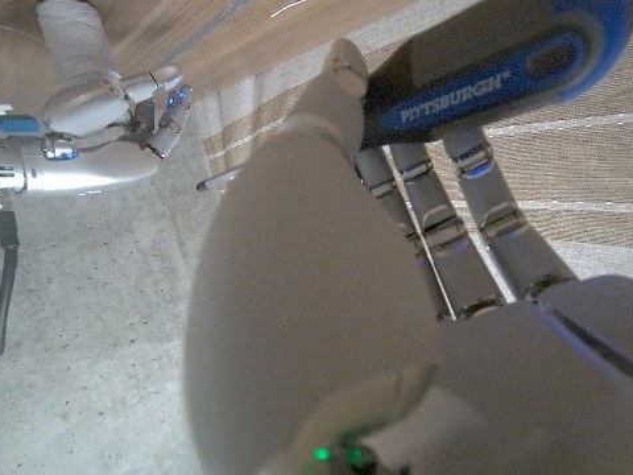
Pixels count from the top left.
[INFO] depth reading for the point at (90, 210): 82.9 cm.
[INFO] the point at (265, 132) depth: 77.4 cm.
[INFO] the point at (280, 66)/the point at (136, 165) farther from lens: The point at (280, 66).
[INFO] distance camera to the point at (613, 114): 34.4 cm.
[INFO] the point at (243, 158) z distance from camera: 86.9 cm.
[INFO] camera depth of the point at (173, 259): 96.2 cm.
